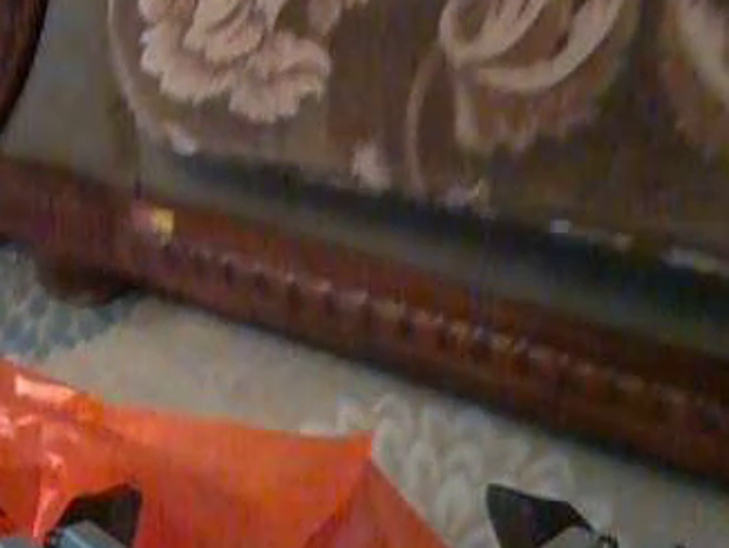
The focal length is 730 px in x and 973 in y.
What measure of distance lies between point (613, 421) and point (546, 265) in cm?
13.3

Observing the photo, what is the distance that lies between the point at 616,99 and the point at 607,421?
0.278 m

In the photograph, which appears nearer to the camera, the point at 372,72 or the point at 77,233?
the point at 372,72

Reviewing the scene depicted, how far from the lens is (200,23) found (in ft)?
2.040

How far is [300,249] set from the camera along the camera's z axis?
0.777m

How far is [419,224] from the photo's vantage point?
2.380ft

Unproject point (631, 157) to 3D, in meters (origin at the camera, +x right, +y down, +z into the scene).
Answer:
(0.189, -0.063, 0.547)

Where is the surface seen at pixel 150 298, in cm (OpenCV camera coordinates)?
(-29.3, 2.5, 96.8)

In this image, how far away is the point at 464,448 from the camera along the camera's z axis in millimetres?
819

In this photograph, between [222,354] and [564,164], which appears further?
[222,354]

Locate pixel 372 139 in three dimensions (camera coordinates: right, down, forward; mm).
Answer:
(5, -83, 606)

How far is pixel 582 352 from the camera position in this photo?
71.5 centimetres

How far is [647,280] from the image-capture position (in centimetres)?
67.7

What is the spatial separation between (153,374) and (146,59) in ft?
1.076

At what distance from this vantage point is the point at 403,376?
889 mm

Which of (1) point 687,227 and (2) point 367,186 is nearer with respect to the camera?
(1) point 687,227

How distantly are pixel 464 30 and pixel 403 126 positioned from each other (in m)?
0.073

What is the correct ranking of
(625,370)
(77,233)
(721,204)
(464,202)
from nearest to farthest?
(721,204) < (464,202) < (625,370) < (77,233)

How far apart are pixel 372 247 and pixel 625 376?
254 millimetres

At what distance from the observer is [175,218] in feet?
2.657

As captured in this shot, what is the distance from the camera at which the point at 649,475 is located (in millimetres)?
809

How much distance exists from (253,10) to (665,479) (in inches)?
21.96

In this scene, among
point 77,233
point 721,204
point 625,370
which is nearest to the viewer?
point 721,204
